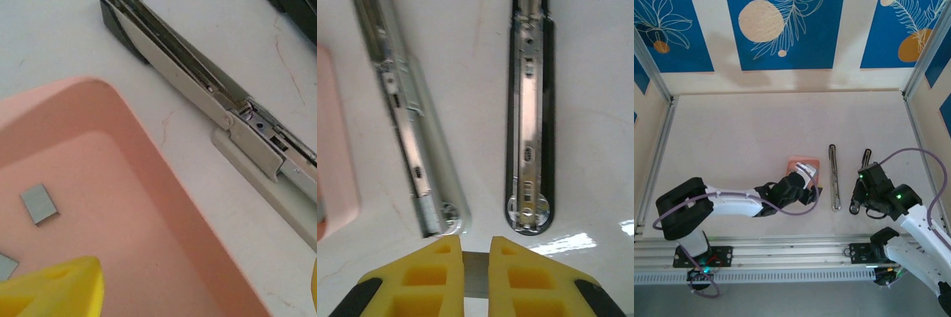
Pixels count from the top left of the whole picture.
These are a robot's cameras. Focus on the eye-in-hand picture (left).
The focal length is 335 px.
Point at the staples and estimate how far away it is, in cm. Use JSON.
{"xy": [41, 202], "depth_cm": 17.5}
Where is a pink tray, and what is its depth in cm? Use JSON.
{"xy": [155, 199], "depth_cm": 18.4}
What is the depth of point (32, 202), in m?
0.175
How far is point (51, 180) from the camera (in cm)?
18.7
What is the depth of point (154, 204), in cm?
18.6
